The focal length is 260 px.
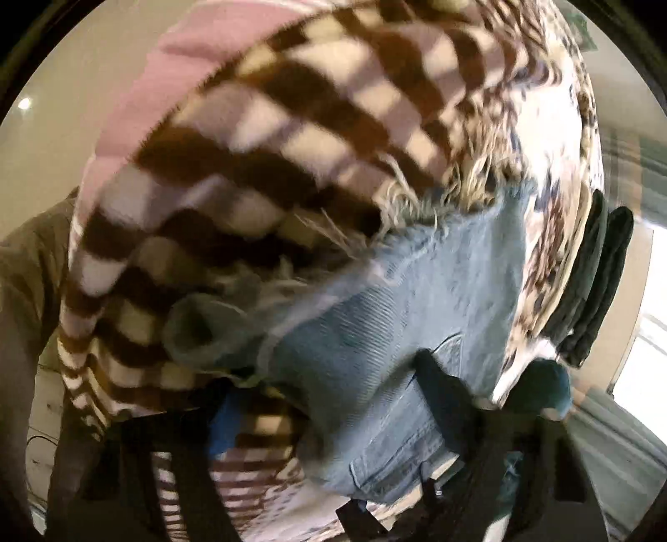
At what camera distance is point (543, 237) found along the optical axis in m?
0.243

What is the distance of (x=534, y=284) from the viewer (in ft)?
0.928

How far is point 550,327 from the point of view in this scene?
1.231ft

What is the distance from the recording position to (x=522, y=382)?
55.4 cm

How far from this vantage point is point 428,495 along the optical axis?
0.178m

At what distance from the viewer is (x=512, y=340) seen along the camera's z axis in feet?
1.053

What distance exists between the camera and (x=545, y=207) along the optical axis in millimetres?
218

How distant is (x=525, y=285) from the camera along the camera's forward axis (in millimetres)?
263
